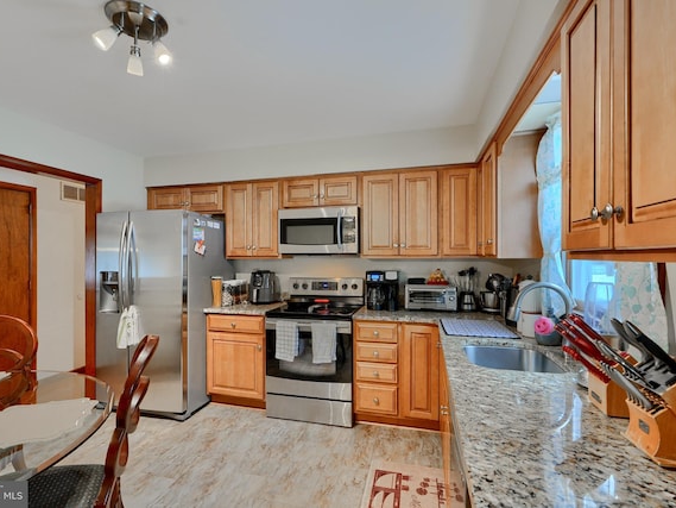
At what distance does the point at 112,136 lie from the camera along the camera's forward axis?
2.84m

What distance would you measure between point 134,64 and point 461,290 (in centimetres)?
282

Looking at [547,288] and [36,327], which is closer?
[547,288]

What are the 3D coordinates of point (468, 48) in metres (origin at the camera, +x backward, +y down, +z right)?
(-1.71, -1.04, 0.66)

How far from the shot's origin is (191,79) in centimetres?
193

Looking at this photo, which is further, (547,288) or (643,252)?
(547,288)

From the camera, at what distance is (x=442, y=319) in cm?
252

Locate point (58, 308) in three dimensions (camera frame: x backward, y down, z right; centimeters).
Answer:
(-353, 60, -307)

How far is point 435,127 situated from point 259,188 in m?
1.67

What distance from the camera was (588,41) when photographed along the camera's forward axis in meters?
0.92

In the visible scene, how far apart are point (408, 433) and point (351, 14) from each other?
2713 millimetres

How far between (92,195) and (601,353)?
12.1ft

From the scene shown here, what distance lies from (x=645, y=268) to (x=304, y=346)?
2155mm

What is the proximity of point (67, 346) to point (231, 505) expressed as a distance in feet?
9.78

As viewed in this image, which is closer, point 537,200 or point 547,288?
point 547,288

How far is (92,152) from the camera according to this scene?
9.51ft

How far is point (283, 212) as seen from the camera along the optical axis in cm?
310

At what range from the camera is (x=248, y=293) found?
11.0 ft

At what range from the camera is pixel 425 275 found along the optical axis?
316 cm

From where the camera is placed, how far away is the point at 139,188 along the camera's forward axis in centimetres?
341

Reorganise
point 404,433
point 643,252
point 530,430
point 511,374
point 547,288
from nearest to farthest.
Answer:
point 643,252
point 530,430
point 511,374
point 547,288
point 404,433

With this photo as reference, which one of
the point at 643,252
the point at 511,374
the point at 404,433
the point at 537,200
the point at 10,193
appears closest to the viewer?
the point at 643,252

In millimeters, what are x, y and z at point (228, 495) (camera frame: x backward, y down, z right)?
(-1880, 1378, -628)
